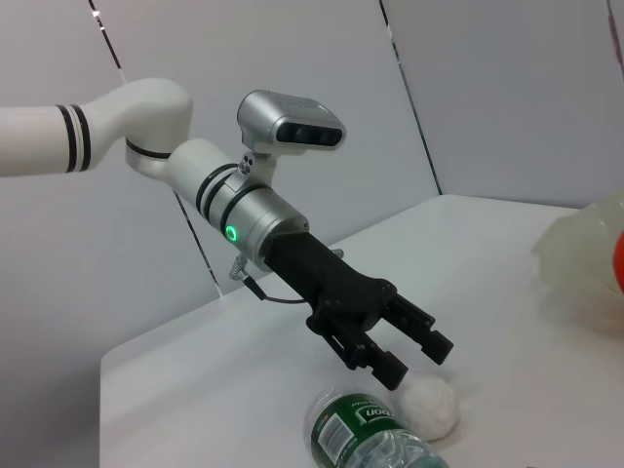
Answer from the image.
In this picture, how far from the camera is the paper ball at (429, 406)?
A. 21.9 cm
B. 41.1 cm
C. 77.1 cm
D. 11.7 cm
B.
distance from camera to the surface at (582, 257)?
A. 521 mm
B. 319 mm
A.
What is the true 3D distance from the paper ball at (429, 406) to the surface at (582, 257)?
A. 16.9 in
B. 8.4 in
B.
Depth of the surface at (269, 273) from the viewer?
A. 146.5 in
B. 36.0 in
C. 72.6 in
B.
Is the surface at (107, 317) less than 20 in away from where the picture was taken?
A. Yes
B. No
B.
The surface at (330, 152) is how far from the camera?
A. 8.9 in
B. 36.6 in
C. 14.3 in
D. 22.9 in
B.
